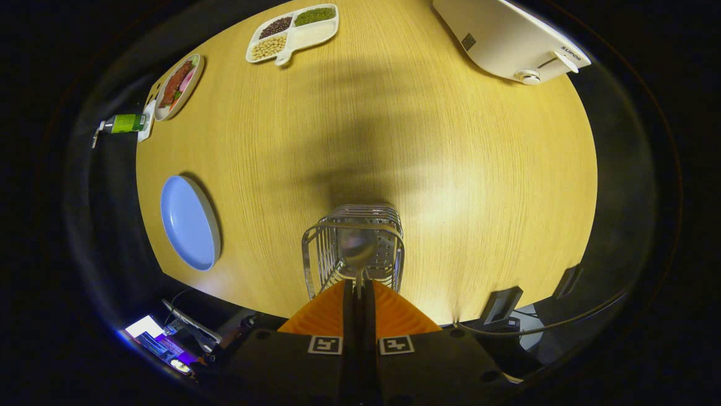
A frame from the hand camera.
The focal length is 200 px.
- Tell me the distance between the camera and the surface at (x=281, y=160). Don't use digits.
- twenty-four centimetres
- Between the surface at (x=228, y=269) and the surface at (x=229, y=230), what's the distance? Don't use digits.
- ten centimetres
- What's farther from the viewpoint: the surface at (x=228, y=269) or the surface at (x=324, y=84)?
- the surface at (x=228, y=269)
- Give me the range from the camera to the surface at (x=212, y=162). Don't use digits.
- twenty-six centimetres
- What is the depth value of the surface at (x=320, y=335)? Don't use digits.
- seven centimetres
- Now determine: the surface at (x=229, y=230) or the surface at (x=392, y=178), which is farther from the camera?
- the surface at (x=229, y=230)
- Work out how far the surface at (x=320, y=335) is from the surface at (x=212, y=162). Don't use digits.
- thirty-three centimetres
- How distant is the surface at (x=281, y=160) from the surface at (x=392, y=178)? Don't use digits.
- fourteen centimetres
